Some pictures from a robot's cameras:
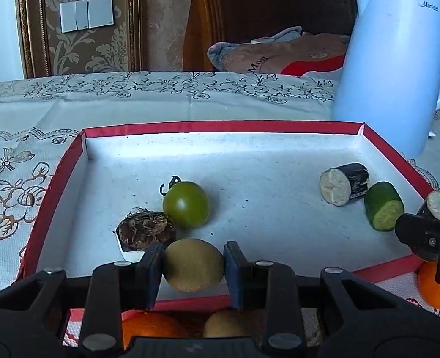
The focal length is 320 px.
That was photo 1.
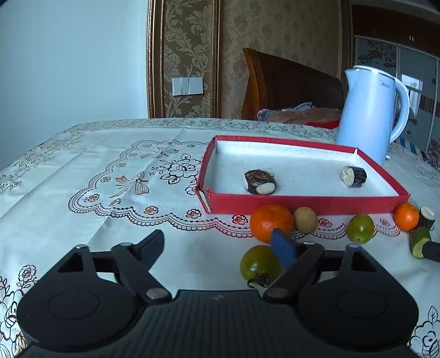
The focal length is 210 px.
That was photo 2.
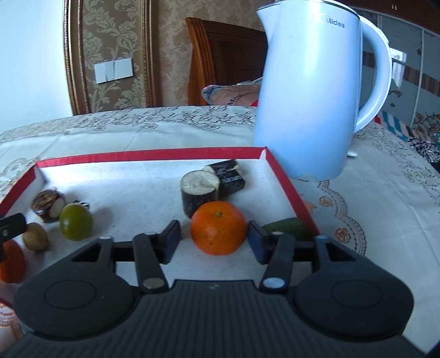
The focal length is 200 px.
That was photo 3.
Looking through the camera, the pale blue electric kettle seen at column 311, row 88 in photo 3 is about 20.2 cm away.
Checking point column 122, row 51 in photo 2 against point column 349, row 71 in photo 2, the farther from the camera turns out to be point column 122, row 51 in photo 2.
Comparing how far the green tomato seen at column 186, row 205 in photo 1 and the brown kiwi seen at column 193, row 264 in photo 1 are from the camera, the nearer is the brown kiwi.
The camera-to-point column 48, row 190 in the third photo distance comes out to 17.7 cm.
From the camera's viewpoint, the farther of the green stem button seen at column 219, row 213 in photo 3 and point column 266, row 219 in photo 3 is point column 266, row 219 in photo 3.
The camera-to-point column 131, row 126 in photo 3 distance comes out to 38.7 cm.
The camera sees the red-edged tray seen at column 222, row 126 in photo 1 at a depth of 31.6 cm.
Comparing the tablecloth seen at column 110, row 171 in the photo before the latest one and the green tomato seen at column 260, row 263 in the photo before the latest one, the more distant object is the tablecloth.
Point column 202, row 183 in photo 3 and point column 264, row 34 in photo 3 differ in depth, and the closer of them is point column 202, row 183 in photo 3.
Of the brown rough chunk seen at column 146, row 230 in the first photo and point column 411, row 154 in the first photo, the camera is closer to the brown rough chunk seen at column 146, row 230 in the first photo.
